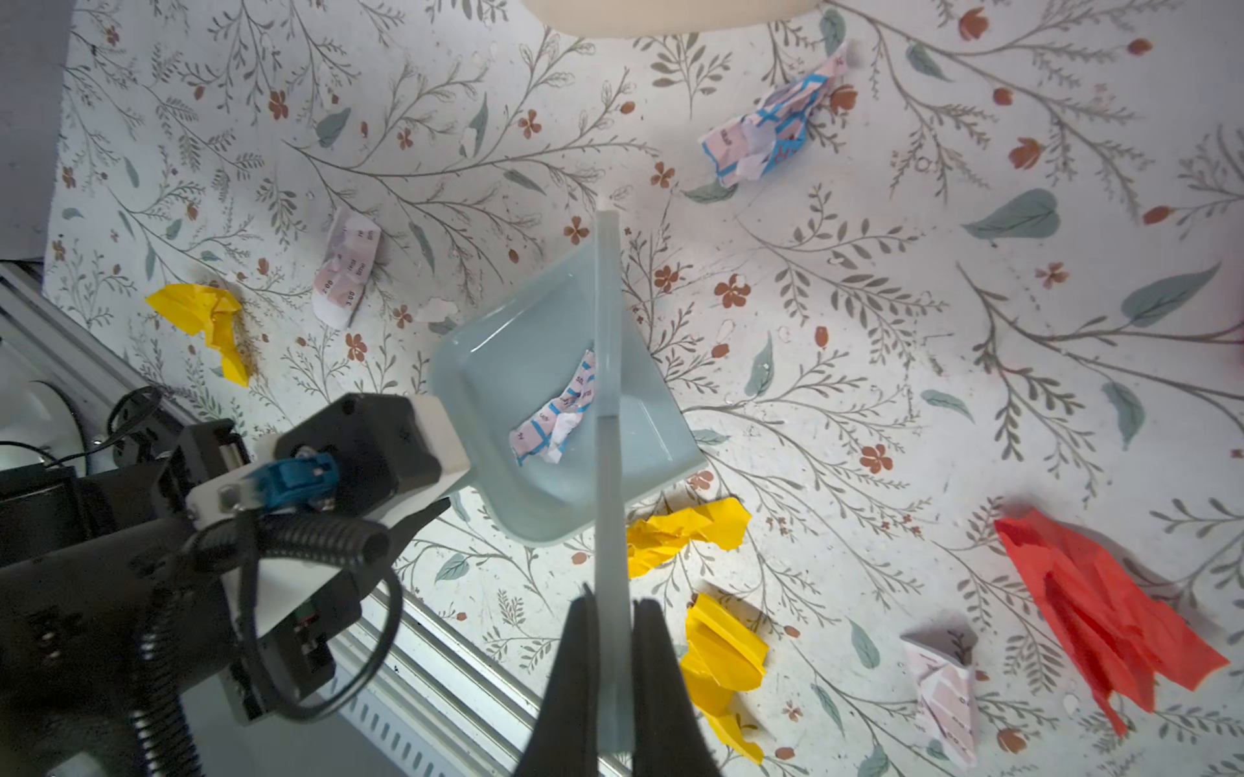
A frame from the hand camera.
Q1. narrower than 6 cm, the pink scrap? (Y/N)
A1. Y.

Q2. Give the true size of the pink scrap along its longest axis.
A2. Approximately 7.3 cm.

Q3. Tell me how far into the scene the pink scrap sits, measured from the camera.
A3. Approximately 28.4 cm.

